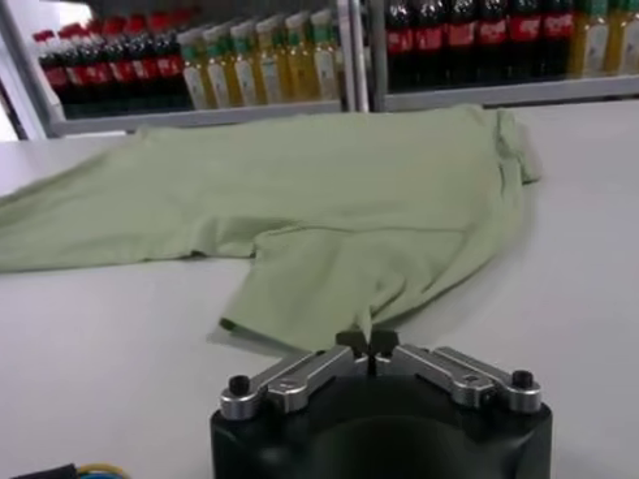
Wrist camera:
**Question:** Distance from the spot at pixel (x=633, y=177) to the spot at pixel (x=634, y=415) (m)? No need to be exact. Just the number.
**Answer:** 0.32

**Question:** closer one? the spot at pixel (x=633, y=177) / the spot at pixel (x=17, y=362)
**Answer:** spot at pixel (x=17, y=362)

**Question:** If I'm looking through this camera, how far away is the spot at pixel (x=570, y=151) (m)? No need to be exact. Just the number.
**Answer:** 0.49

